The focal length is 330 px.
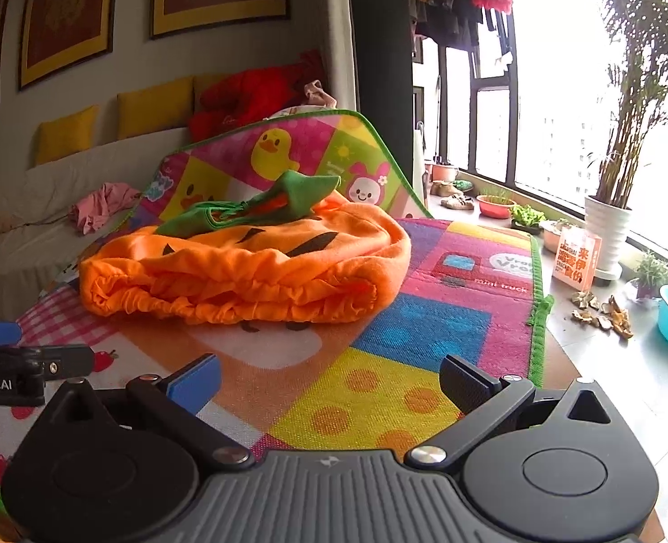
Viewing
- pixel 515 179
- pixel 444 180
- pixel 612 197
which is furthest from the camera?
pixel 444 180

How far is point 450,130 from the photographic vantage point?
3352mm

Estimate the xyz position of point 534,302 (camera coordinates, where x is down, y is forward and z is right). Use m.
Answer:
(0.029, 0.285, 0.196)

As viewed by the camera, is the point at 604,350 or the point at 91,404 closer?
the point at 91,404

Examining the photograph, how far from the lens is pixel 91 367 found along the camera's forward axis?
0.495 ft

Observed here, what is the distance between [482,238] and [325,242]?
254 millimetres

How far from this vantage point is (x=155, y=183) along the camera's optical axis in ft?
2.779

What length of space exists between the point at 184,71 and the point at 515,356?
163.6 cm

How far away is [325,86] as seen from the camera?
3.367 feet

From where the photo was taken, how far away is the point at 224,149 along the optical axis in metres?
0.754

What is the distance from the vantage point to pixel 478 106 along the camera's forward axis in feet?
9.274

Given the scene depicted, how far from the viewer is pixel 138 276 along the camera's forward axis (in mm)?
269

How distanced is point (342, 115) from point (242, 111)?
1.806ft

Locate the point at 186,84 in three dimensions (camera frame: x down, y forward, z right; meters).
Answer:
(-0.844, 1.229, -0.657)

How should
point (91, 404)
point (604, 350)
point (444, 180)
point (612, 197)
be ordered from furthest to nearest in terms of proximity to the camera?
point (444, 180)
point (612, 197)
point (604, 350)
point (91, 404)

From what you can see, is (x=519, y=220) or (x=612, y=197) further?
(x=519, y=220)

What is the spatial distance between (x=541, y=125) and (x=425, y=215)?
2.217 meters

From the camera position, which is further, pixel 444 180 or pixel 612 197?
pixel 444 180

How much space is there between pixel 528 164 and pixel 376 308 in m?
2.817

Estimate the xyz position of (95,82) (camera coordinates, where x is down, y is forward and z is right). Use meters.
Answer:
(-0.951, 1.145, -1.179)

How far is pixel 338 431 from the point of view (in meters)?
0.175

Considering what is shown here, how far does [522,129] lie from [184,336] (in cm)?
297.8

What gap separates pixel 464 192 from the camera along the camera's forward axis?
296.7 centimetres
